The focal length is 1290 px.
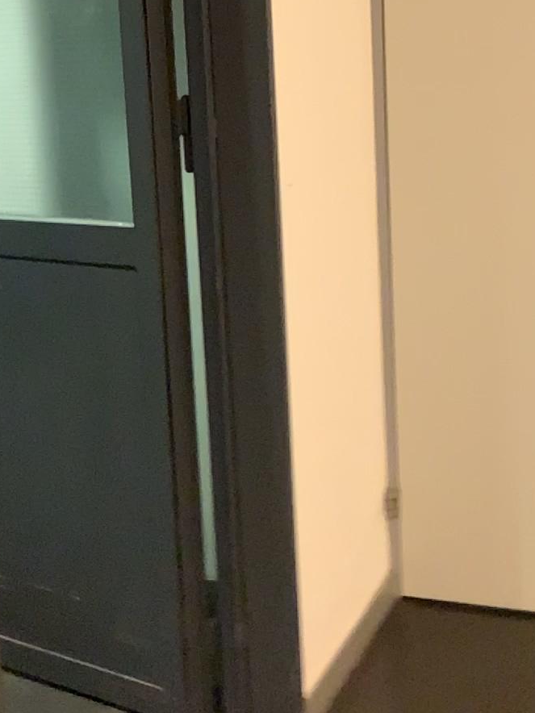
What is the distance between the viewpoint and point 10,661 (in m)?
2.87

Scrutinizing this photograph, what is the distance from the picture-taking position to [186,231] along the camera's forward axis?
2457 millimetres

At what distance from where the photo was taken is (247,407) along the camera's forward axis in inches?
98.4

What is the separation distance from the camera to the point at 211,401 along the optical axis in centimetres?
251

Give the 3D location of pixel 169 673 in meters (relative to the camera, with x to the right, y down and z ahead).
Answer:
(-0.20, 0.65, 2.70)

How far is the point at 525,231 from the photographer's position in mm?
2925

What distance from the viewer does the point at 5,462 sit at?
111 inches

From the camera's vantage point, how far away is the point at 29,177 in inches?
103

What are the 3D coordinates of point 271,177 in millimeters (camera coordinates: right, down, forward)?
(8, -335, 2412)

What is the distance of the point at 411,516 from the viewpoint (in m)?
3.19

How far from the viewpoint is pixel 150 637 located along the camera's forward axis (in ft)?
8.87

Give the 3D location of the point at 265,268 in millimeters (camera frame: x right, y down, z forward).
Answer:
(-4, -167, 2442)

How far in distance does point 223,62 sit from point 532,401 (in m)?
1.16
